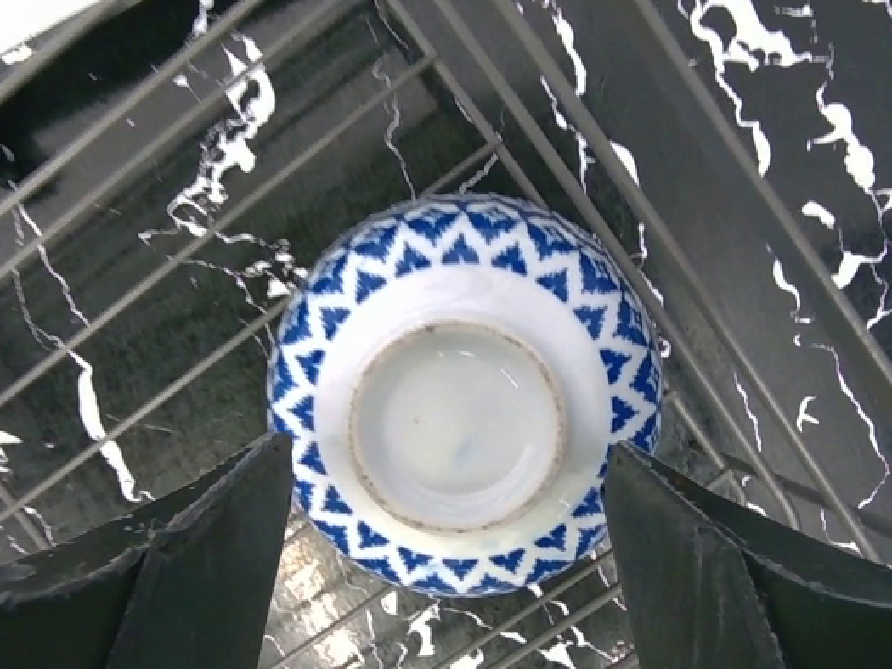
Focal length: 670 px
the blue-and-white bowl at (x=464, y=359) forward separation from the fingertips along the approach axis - 1 inch
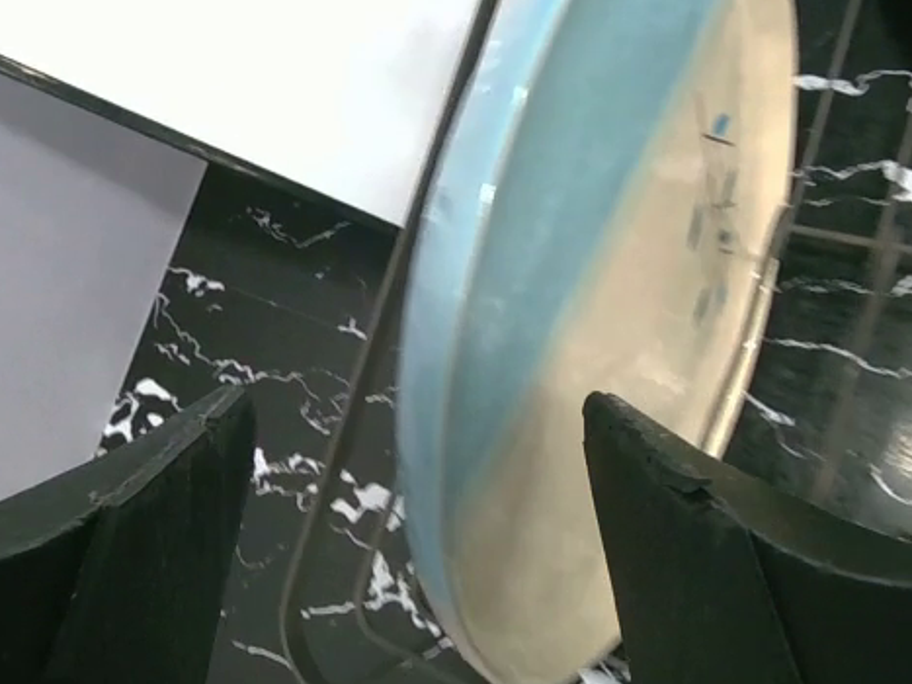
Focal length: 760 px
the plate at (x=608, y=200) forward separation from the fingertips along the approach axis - 2 inches
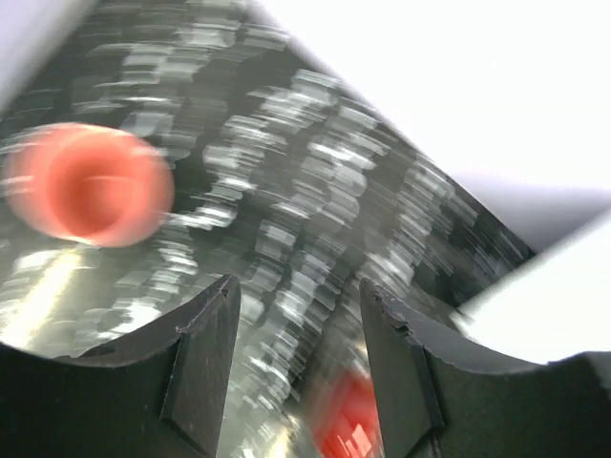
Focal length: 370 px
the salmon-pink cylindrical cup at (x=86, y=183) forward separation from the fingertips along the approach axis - 5 inches
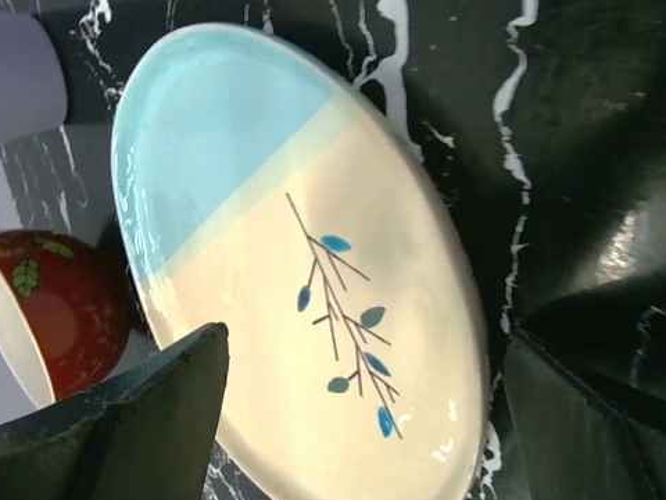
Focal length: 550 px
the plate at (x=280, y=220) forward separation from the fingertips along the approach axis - 2 inches
